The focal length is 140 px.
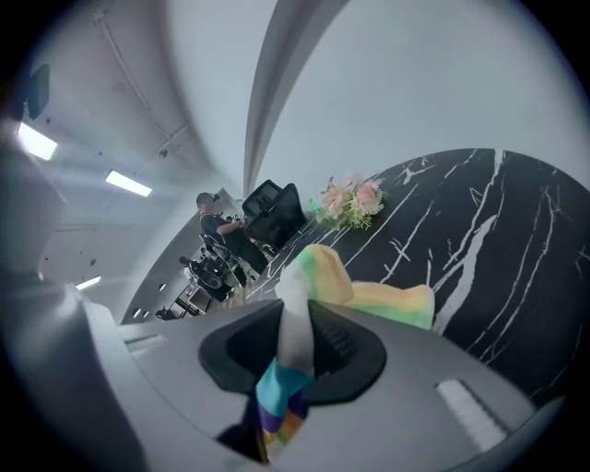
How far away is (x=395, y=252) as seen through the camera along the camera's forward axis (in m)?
0.19

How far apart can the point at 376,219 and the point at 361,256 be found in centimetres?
9.8

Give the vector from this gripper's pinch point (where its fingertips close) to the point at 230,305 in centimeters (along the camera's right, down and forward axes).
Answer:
(-150.5, 156.2, 256.2)

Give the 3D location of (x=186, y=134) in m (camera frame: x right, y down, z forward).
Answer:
(-2.207, -1.932, 1.949)

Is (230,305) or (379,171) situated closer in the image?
(379,171)

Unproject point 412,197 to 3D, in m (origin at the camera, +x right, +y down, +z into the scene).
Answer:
(0.231, -0.070, 0.233)

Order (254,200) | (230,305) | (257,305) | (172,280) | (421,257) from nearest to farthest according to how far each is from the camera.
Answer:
(257,305) → (421,257) → (254,200) → (230,305) → (172,280)

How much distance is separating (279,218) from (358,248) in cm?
87.0

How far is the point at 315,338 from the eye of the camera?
0.296 feet

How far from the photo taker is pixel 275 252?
4.296 feet

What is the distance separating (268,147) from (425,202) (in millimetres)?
1405

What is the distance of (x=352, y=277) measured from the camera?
21.6 cm

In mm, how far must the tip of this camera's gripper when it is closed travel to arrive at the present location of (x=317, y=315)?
27

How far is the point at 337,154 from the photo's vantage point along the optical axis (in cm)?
79.6

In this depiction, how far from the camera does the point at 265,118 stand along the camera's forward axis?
36.50 inches

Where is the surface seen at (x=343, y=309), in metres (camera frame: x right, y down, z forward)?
(0.031, 0.054, 0.087)

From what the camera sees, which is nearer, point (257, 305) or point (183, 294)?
point (257, 305)

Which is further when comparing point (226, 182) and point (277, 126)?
point (226, 182)

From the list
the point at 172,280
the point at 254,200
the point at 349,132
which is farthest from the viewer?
the point at 172,280

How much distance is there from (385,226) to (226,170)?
3.08 meters

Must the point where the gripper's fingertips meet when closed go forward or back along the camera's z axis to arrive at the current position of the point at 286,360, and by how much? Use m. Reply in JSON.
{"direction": "back", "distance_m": 0.023}

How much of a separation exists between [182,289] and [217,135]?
4169mm

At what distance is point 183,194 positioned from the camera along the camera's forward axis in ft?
10.05

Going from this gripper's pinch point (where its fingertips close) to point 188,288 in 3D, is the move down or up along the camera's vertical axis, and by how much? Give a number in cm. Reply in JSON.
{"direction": "down", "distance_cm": 155.4}

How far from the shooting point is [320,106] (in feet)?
1.96

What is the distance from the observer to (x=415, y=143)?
0.43 m

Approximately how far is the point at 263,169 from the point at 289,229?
101.5 centimetres
